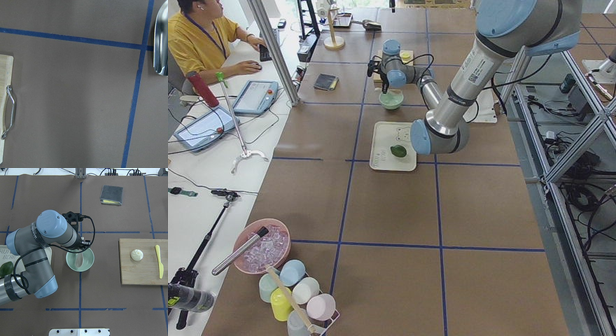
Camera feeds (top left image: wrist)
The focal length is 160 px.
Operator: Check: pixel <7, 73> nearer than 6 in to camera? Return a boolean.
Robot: False
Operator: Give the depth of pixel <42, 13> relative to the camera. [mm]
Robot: 332
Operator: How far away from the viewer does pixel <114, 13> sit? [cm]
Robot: 31.6
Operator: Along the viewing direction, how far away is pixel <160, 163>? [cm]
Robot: 33.4
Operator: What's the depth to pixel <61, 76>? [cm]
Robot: 34.0
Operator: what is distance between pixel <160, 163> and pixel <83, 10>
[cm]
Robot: 35.2
